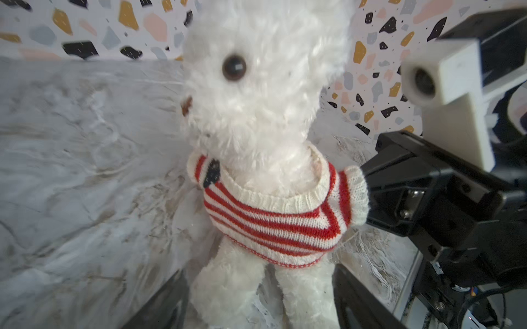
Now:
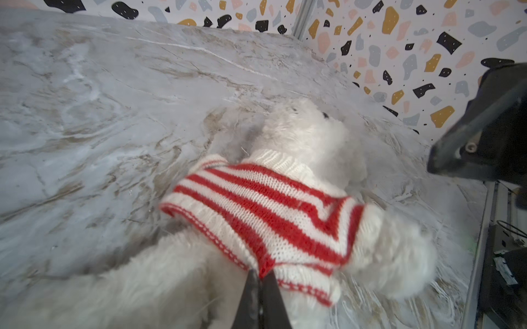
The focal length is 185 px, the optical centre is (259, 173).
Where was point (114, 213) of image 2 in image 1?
[139, 231]
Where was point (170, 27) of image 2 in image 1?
[170, 65]
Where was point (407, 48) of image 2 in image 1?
[374, 76]
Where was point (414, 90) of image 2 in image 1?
[382, 111]
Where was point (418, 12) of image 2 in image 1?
[381, 47]
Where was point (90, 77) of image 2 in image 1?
[110, 121]
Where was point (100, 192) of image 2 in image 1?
[128, 215]
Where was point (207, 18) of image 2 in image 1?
hidden
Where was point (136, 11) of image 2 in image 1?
[140, 52]
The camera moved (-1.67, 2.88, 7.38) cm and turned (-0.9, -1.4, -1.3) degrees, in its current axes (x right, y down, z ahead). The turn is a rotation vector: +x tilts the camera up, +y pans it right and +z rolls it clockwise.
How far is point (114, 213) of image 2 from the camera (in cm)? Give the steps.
Match in image 1: (139, 231)
Lens distortion: small
With the camera's turn undone = (139, 231) rotated by (0.9, 1.4, 1.3) degrees = (145, 224)
Parallax in x = 145 - 114 = 31 px
Pixels from centre = 145 - 259 = -114 px
Depth = (focal length · move right - pixels from centre · move ahead) / parallax = (185 · (-1.67) - (-114) · 7.38) / 31 = (-308.95 - (-841.32)) / 31 = 532.37 / 31 = 17.2 cm
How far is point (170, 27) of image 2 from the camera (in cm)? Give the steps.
Match in image 1: (170, 65)
Lens distortion: small, but non-square pixels can throw off triangulation
Depth ≈ 42.4 cm
